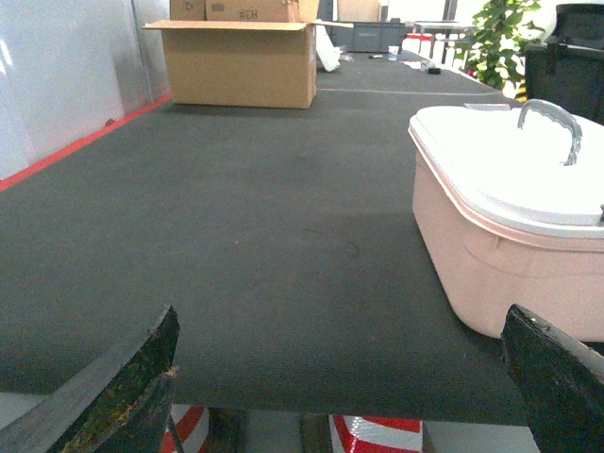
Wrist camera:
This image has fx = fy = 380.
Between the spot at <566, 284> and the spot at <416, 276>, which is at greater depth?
the spot at <416, 276>
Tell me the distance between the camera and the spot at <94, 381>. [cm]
7.0 centimeters
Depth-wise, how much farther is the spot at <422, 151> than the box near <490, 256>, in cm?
14.1 centimeters
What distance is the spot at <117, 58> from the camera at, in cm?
110.1 centimeters
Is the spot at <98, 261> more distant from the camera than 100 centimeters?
nope
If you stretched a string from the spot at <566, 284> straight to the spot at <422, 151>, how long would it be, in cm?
21.8 centimeters
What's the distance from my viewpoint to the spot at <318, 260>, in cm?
50.2 centimeters
